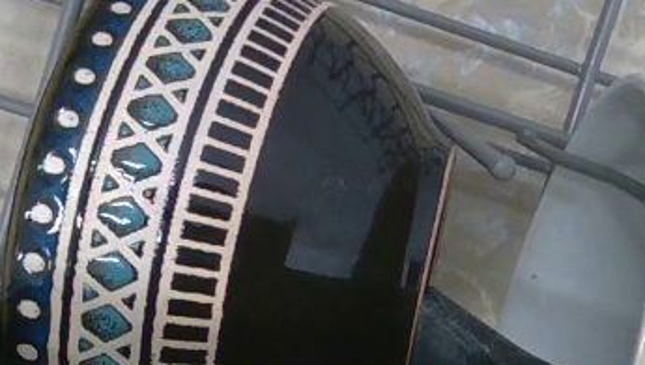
is the point at column 460, row 152 closer than 10 centimeters to the camera nope
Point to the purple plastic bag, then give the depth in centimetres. no purple plastic bag visible
At which pixel can you see the dark patterned bowl, and how far away, in centimetres? column 221, row 246, 11.5 centimeters
Please compare the point at column 133, row 75 and the point at column 644, row 66 and say which is nearer to the camera. point at column 133, row 75
